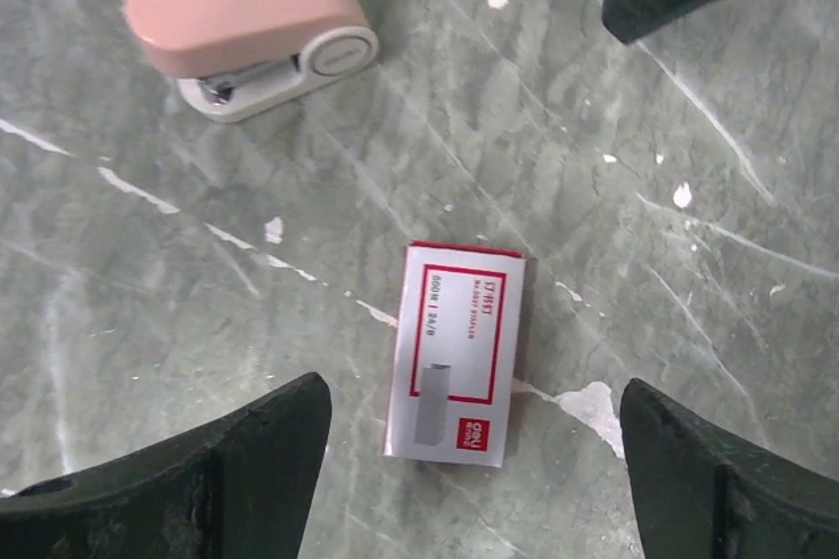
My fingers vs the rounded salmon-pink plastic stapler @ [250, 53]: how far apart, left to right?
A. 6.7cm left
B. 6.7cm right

A

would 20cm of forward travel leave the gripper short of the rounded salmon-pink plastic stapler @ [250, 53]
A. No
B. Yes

A

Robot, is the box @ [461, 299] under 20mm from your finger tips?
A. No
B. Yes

A

